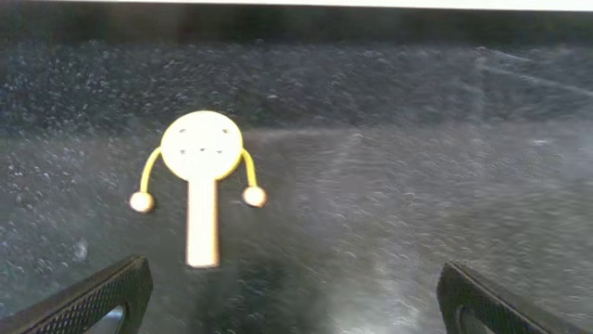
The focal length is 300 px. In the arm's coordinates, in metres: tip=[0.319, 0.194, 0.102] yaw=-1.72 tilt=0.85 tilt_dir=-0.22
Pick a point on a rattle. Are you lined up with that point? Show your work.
Rattle: pixel (201, 167)
Spot straight below the gripper: (282, 270)
Gap right in the image ≈ -0.056 m
Gap up in the image ≈ 0.060 m
Image right, in the arm's axes = (cos(yaw), sin(yaw)) = (cos(-1.72), sin(-1.72)) = (-0.149, -0.989)
Image up, in the arm's axes = (-sin(yaw), cos(yaw)) = (0.989, -0.149)
Move = gap right × image right + gap up × image up = -0.056 × (-0.149, -0.989) + 0.060 × (0.989, -0.149) = (0.068, 0.046) m
Target = tip + move = (0.319, 0.194) + (0.068, 0.046) = (0.387, 0.240) m
Distance to move = √(0.068² + 0.046²) = 0.082 m
Lined up (within 0.02 m)? 0.082 ≥ 0.02, so no
